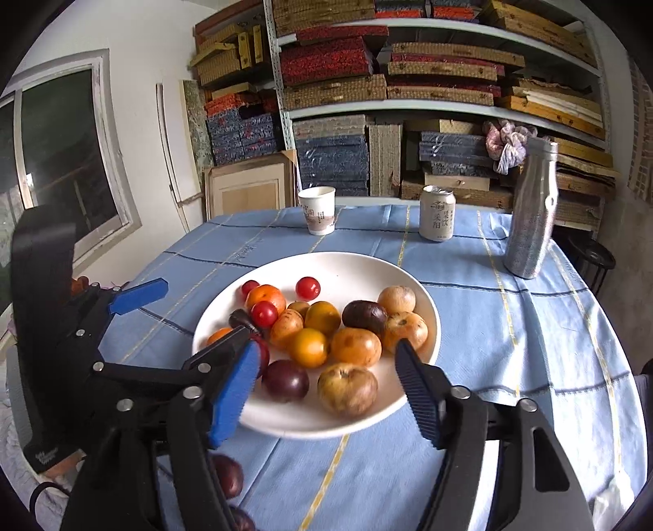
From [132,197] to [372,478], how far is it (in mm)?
1521

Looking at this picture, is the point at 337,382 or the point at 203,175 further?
the point at 203,175

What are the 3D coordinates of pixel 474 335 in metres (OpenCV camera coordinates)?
(0.162, 0.062, 0.240)

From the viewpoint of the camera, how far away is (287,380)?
18.4cm

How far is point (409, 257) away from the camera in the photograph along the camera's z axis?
386 mm

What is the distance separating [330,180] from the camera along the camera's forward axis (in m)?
1.312

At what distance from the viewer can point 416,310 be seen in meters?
0.255

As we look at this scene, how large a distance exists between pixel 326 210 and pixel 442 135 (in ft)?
3.119

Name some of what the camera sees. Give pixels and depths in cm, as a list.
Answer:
- white plate [350,269]: 33.9 cm
- dark wrinkled fruit [365,316]: 21.2 cm

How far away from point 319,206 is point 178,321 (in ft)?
1.032

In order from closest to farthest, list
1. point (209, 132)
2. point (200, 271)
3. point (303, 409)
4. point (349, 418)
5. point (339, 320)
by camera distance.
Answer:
1. point (349, 418)
2. point (303, 409)
3. point (339, 320)
4. point (200, 271)
5. point (209, 132)

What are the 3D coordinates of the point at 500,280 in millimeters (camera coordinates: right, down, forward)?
(254, 2, 307)

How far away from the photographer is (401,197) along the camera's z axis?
1.240 meters

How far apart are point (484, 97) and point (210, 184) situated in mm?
1621

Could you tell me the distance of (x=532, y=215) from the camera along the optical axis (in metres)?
0.259

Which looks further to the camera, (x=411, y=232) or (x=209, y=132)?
(x=209, y=132)

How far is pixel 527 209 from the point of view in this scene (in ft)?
0.865

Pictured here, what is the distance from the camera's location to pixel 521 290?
0.914ft
